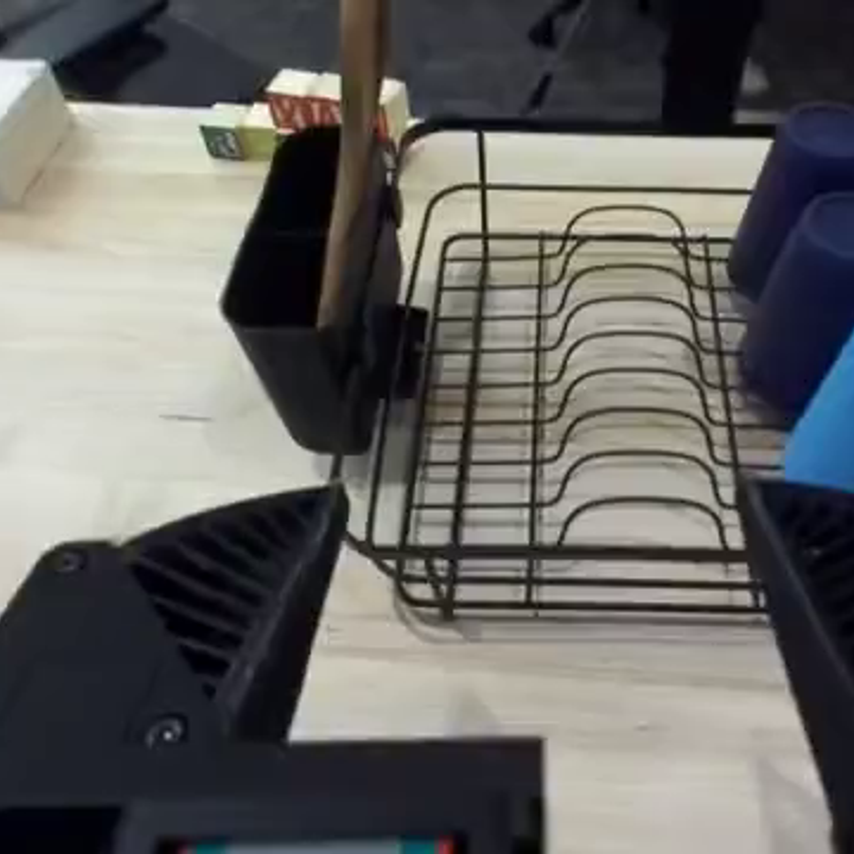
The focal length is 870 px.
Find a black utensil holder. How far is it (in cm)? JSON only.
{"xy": [333, 366], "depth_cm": 39.1}
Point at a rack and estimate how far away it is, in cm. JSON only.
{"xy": [549, 473], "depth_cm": 47.8}
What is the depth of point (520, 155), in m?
0.666
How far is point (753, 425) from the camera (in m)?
0.492
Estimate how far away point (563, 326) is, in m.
0.546
